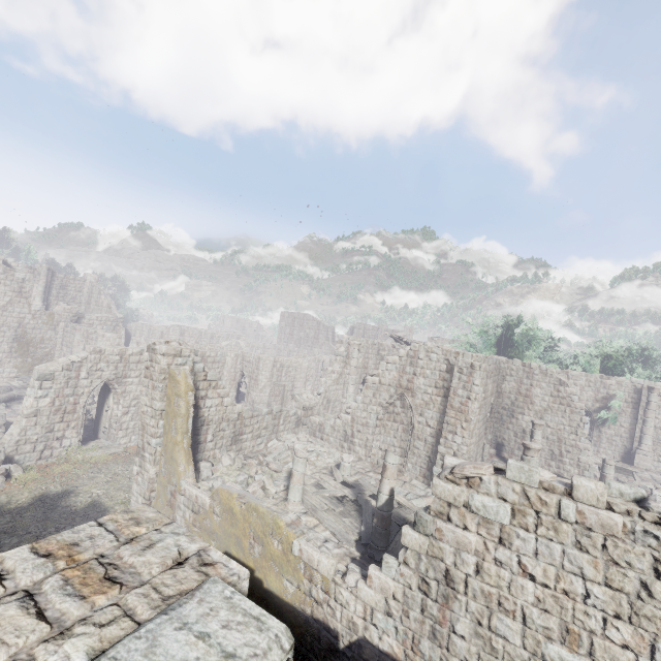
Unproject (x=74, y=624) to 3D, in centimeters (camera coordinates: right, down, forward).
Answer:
(-133, 153, 172)

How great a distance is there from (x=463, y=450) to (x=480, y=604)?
9.69 m

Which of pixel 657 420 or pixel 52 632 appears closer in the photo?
pixel 52 632

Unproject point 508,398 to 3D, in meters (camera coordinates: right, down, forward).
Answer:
(12.85, 4.88, 23.84)

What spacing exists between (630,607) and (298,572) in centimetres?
695

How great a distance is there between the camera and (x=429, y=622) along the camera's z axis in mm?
6957

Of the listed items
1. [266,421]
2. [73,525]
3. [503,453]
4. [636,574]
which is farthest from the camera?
[503,453]

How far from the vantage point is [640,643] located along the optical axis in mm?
5219

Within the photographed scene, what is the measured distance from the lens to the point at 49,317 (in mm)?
33156

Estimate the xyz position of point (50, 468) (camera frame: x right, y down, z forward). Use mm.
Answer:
(-14450, 7105, 17031)

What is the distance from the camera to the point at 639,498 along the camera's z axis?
569 centimetres

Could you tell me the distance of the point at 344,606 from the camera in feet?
26.3

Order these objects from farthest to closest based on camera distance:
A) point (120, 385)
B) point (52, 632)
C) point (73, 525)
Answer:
point (120, 385), point (73, 525), point (52, 632)

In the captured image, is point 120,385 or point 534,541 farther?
point 120,385

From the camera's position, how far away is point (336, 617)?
8117mm

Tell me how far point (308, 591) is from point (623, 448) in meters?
31.1

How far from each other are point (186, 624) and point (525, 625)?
7232mm

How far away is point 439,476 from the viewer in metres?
7.27

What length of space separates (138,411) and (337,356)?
13.8m

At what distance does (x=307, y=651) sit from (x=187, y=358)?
33.9 feet

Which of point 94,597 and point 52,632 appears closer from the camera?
point 52,632

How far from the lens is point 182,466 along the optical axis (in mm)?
12617

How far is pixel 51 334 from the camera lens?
33438 millimetres
